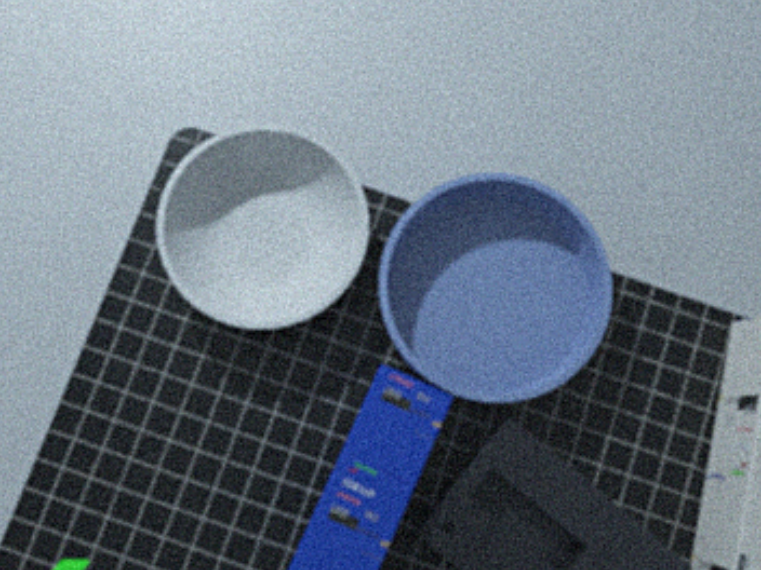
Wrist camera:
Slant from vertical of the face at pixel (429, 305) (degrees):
90
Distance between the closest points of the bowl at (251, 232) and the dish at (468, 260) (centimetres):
0.9
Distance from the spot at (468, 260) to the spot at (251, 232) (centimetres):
11.0
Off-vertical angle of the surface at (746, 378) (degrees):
0
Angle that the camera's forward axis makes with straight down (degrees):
10
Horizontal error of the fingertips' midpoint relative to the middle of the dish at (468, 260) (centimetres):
11.7
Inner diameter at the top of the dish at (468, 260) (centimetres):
10.3
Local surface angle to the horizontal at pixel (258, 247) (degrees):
0
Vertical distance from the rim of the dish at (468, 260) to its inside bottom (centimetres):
2.5
